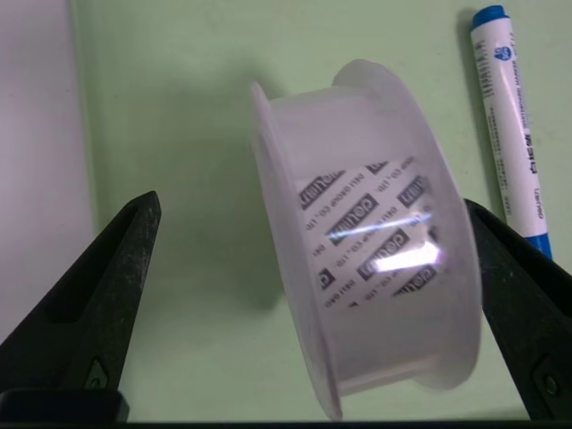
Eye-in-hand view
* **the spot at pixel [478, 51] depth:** 18.2 centimeters
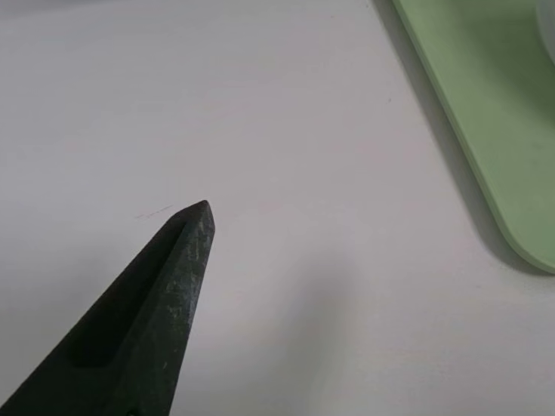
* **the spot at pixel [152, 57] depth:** 27.1 centimeters
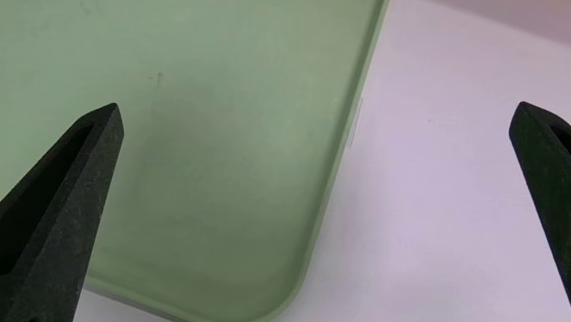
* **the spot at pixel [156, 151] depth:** 26.9 centimeters
